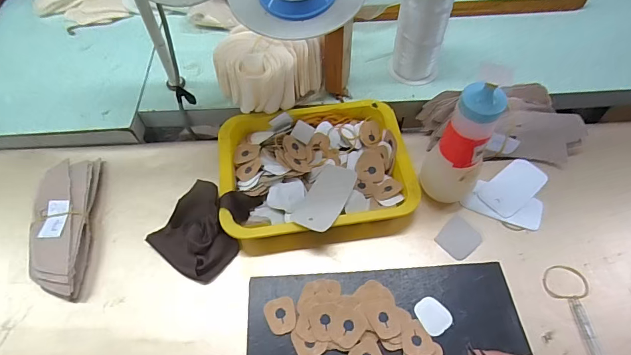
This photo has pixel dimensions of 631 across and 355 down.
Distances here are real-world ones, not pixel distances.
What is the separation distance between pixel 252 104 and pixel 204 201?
5.89 inches

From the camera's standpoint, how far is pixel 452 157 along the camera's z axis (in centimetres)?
46.2

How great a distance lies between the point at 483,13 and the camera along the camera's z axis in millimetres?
707

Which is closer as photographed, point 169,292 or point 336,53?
point 169,292

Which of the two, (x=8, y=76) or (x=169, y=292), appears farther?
(x=8, y=76)

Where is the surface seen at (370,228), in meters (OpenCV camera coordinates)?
(0.073, 0.067, 0.520)

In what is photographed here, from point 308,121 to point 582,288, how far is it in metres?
0.407

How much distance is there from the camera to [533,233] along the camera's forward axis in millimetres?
509

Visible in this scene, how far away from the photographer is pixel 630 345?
431 mm

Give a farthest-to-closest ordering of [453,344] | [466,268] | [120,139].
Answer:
[120,139] > [466,268] > [453,344]

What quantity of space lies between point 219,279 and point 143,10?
36.0 centimetres

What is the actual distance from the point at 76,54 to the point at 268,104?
0.382m

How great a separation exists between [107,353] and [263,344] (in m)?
0.182

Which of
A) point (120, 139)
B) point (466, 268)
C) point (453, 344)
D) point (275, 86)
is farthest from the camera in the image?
point (120, 139)

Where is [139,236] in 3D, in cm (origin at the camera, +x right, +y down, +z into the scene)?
(-23.3, 7.8, 51.7)

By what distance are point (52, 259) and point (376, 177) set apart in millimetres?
421

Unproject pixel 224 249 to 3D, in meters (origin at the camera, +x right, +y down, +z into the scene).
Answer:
(-0.116, 0.092, 0.500)

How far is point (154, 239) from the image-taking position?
50.3 centimetres

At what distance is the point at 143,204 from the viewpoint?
54.4 cm

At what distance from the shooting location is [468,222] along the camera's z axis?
0.517 meters

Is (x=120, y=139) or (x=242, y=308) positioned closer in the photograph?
(x=242, y=308)

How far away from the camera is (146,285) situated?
485 millimetres

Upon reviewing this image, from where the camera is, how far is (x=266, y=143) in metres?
0.551
